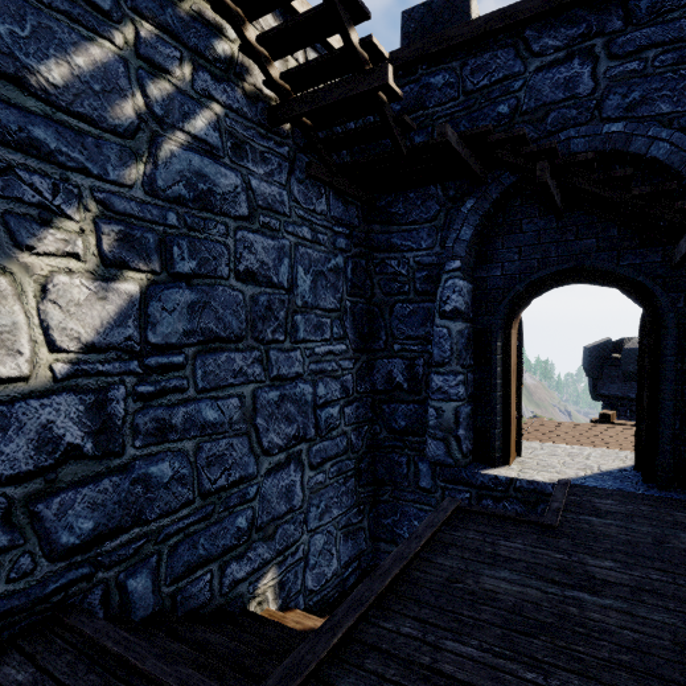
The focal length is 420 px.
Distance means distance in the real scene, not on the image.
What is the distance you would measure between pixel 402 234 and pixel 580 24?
3.18m

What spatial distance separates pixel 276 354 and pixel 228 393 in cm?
84

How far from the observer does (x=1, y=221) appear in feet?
9.70

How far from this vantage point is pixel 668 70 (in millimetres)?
4663

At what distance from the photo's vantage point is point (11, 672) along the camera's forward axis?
8.30 feet

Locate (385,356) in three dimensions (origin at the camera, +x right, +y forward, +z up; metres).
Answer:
(0.68, 6.66, -0.23)

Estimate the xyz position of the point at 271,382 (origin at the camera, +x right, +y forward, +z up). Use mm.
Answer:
(-822, 4993, -481)

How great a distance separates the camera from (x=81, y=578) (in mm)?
3226

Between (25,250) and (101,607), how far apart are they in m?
2.73

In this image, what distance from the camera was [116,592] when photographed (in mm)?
3436

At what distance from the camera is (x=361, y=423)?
6605 mm

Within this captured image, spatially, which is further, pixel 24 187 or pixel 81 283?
pixel 81 283

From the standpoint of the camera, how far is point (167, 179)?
13.0ft

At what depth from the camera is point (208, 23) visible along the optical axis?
4.39 meters

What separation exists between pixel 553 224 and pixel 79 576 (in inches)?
252

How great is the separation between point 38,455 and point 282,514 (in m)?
2.79

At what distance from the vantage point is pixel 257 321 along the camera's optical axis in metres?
4.82

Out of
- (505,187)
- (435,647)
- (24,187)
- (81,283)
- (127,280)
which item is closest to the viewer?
(435,647)

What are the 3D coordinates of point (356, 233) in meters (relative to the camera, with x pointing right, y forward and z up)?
(0.22, 6.55, 1.64)

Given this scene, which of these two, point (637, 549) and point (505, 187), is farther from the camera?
point (505, 187)

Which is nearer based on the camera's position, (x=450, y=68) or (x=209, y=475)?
(x=209, y=475)

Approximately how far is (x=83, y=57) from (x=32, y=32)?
32cm

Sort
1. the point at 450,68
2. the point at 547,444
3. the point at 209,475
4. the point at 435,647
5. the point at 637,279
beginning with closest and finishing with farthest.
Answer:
the point at 435,647 < the point at 209,475 < the point at 637,279 < the point at 450,68 < the point at 547,444
